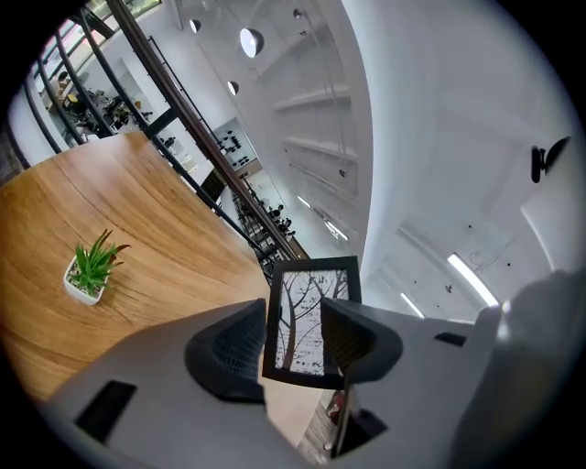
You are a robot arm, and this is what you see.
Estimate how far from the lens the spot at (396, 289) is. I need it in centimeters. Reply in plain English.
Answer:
The z-distance from the camera to the spot at (396, 289) is 414.7 centimeters.
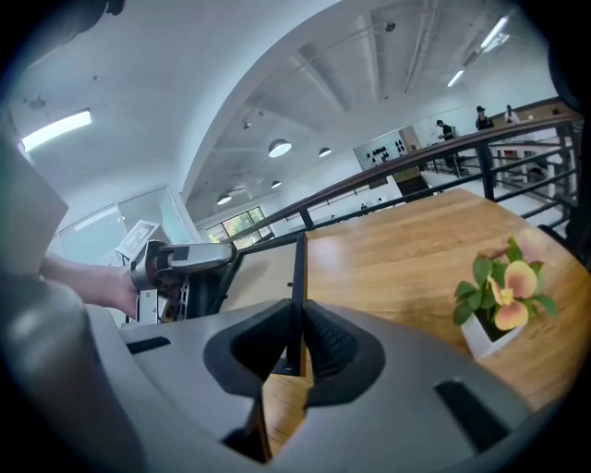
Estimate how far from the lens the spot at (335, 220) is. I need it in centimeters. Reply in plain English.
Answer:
The z-distance from the camera to the spot at (335, 220) is 94.8 centimeters.
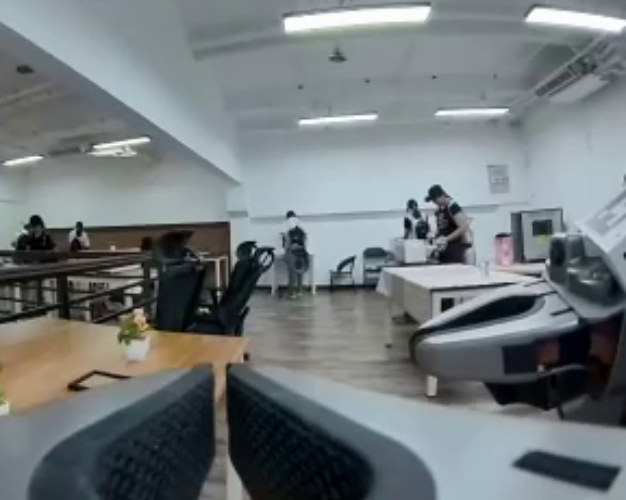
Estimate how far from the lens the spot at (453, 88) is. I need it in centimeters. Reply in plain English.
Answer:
The z-distance from the camera to the spot at (453, 88) is 517.1 centimeters.
